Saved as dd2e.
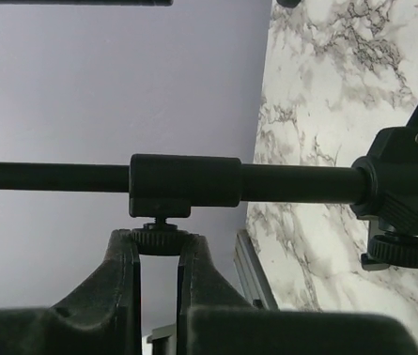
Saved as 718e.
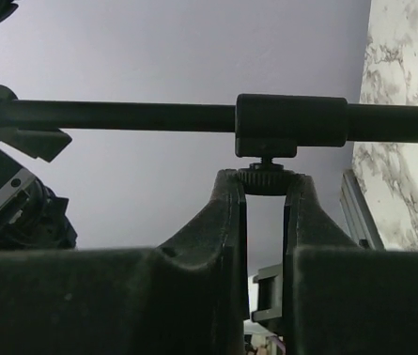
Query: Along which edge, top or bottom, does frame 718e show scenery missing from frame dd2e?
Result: bottom
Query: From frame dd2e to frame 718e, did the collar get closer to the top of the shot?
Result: yes
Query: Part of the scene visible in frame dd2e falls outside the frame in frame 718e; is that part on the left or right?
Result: right
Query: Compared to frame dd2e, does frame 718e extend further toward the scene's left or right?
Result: left
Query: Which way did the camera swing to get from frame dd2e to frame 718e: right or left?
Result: left
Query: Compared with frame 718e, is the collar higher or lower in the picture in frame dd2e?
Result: lower
